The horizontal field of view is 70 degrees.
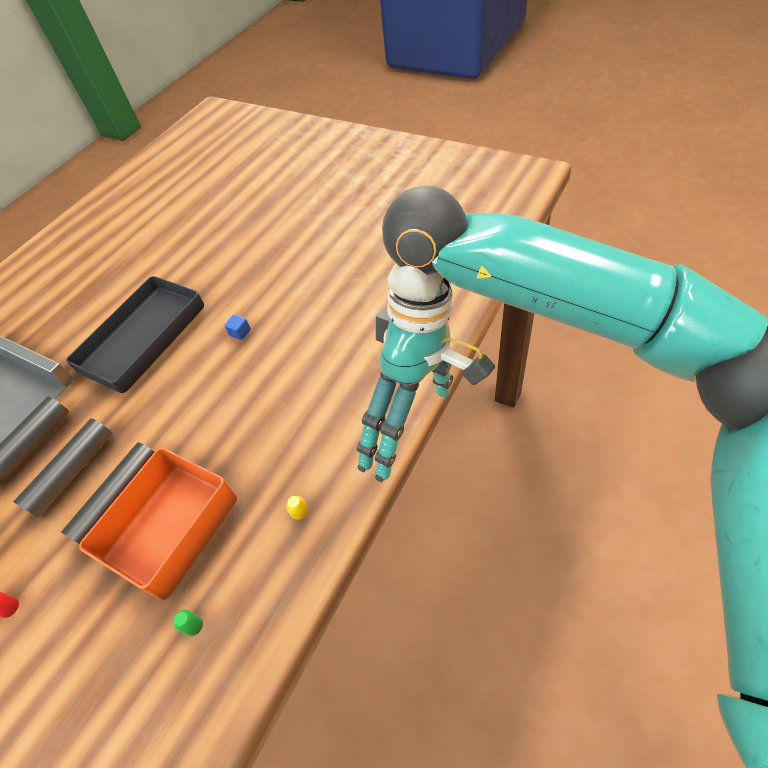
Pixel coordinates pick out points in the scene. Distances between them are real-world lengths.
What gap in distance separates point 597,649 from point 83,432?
1.27 meters

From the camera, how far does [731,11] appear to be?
3.19 metres

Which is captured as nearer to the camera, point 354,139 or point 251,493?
point 251,493

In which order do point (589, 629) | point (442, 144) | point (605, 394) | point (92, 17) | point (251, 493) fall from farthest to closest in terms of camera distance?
point (92, 17) > point (605, 394) > point (589, 629) > point (442, 144) > point (251, 493)

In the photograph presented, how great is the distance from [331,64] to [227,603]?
11.477 ft

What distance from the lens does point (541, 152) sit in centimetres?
259.2

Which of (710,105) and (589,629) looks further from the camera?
(710,105)

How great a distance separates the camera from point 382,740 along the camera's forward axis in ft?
4.26

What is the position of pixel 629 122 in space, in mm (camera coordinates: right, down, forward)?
(1198, -1276, 2656)

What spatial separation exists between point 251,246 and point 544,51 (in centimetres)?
291.2

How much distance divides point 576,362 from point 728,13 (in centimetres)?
281.8

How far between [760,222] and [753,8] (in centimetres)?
197.8

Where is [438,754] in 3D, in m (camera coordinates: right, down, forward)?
(0.127, 0.864, 1.269)

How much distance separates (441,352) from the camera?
0.52m

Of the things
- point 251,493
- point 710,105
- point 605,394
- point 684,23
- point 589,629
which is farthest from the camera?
point 684,23

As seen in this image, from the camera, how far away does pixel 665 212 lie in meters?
2.25

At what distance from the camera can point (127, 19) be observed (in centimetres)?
307.0

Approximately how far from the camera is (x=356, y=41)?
11.511 ft

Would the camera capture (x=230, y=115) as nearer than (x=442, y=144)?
No

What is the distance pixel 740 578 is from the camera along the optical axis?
0.38 meters

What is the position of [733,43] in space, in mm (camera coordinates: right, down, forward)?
(1914, -1865, 2980)

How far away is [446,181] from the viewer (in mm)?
1139

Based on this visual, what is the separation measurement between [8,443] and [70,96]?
2909 millimetres
